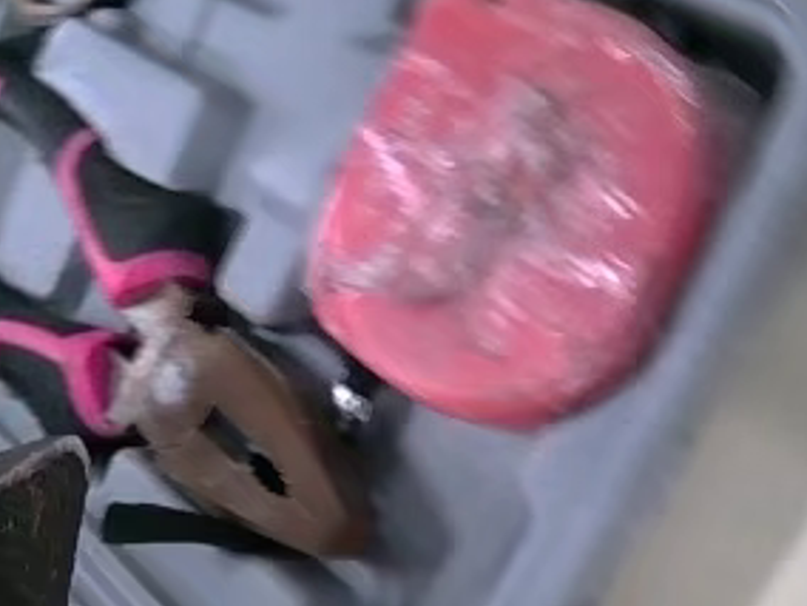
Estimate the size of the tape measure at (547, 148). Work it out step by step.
True span ≈ 5.4 cm
Edges: (428, 404), (612, 10)
Span in pixels = √((612 − 428)² + (404 − 10)²) = 435 px
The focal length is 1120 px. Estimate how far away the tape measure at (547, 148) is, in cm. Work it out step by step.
Depth = focal length × true span ÷ span in pixels = 1120 × 5.4 ÷ 435 = 13.9 cm
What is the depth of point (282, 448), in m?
0.165
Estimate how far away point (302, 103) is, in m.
0.180
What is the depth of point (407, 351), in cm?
15.1
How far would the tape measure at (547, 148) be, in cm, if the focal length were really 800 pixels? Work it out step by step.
Depth = focal length × true span ÷ span in pixels = 800 × 5.4 ÷ 435 = 9.9 cm
